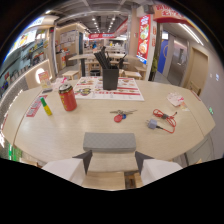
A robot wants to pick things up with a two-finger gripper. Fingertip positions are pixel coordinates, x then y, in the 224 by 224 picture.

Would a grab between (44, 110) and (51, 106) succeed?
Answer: No

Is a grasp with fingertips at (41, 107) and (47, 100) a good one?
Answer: Yes

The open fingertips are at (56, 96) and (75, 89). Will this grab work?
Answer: Yes

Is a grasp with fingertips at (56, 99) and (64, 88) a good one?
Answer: Yes

